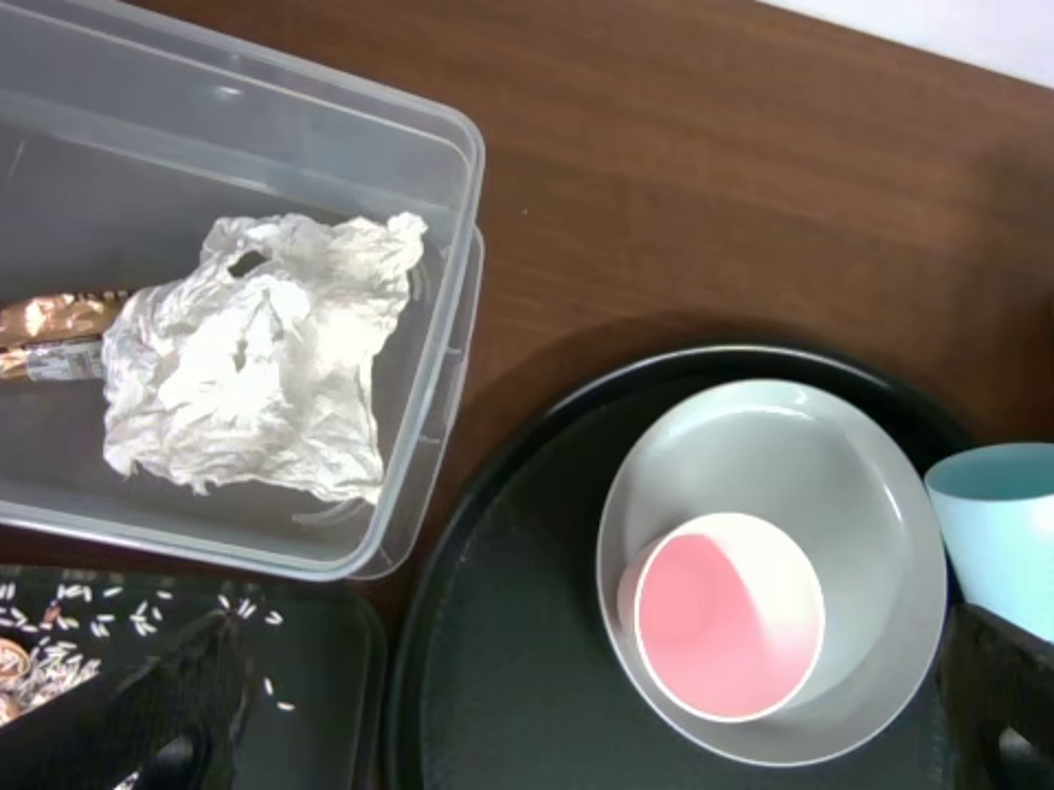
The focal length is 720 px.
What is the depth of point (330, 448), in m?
0.307
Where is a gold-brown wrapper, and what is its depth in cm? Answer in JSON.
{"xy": [31, 339], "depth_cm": 29.6}
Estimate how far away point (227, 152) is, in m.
0.348
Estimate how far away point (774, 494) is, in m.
0.381
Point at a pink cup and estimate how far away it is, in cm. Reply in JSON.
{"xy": [747, 661], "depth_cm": 28.8}
